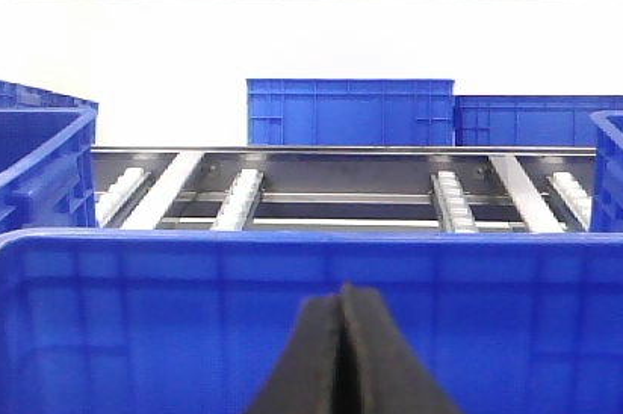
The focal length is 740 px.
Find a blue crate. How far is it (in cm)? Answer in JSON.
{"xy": [291, 111], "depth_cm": 133.2}
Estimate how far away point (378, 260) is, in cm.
45.8
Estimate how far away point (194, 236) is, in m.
0.464
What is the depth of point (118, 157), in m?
1.070
